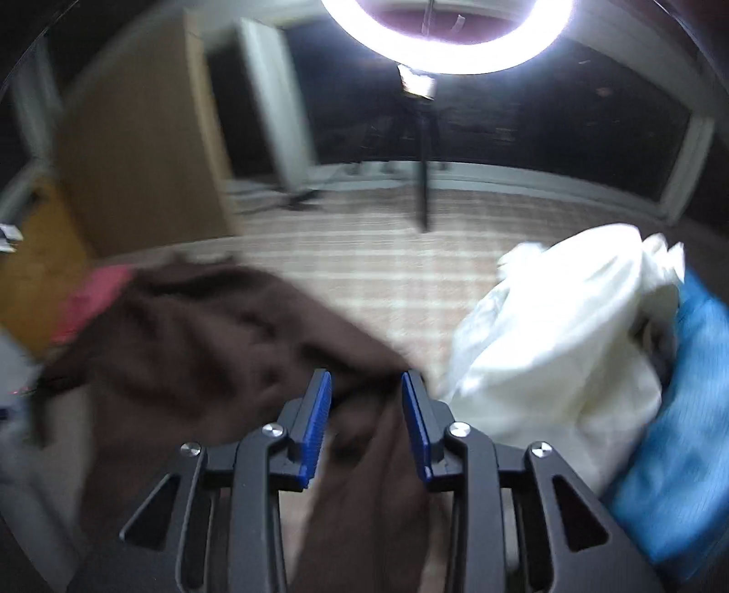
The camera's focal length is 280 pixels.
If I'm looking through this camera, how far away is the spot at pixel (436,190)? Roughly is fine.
46 cm
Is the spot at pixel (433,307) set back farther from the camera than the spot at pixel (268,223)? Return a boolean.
False
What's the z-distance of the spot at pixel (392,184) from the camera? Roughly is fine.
48 cm
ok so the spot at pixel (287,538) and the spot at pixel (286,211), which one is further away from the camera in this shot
The spot at pixel (286,211)
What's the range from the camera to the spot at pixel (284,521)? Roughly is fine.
21 cm
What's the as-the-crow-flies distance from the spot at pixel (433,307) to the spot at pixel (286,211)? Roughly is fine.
32 cm
